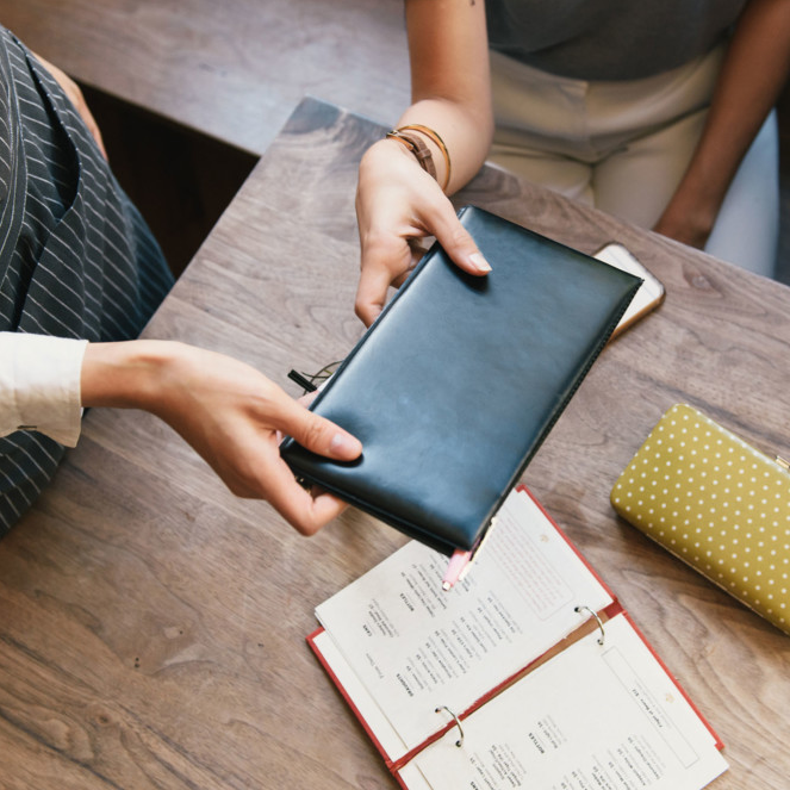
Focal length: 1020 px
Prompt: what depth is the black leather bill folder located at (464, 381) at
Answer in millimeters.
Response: 602

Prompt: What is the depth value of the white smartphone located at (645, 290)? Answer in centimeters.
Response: 74

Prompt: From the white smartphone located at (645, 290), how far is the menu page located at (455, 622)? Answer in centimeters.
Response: 28

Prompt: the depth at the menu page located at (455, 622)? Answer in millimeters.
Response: 658

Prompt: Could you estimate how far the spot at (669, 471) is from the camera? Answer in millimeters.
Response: 664

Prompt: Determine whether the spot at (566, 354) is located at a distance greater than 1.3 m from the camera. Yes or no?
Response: no

